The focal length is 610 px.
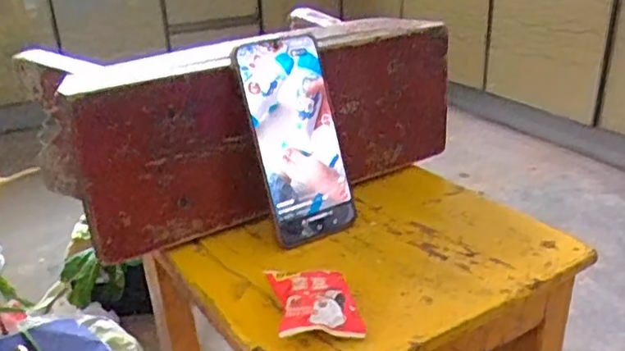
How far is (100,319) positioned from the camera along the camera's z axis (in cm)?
114.1

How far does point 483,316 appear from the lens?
0.403 m

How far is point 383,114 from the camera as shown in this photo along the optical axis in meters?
0.612

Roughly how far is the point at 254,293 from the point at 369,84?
0.261 metres

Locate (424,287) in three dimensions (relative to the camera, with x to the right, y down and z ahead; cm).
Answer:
(7.8, 7.8, 42.3)

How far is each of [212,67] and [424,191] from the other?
0.239 meters

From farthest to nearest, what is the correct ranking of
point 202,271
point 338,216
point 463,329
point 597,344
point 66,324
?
1. point 597,344
2. point 66,324
3. point 338,216
4. point 202,271
5. point 463,329

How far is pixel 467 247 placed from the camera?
1.571 ft

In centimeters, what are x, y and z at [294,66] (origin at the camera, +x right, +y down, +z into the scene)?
(-1.4, -8.9, 49.2)

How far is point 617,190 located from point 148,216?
201.4 centimetres

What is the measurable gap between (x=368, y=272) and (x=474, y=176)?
2.291 m

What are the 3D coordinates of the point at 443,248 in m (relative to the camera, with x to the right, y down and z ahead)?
(0.105, 0.058, 0.484)

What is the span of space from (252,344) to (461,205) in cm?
25.3

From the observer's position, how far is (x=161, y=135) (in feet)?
1.464

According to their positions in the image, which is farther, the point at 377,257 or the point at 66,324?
the point at 66,324

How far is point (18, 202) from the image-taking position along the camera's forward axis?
149.8 centimetres

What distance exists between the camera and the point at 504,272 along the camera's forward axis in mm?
444

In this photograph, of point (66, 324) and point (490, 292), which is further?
point (66, 324)

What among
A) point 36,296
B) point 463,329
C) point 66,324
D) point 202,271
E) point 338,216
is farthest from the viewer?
point 36,296

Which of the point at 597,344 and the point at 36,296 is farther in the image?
the point at 36,296

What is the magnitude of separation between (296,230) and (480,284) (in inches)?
5.80

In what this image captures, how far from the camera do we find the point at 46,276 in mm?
1579

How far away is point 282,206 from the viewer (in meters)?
0.477
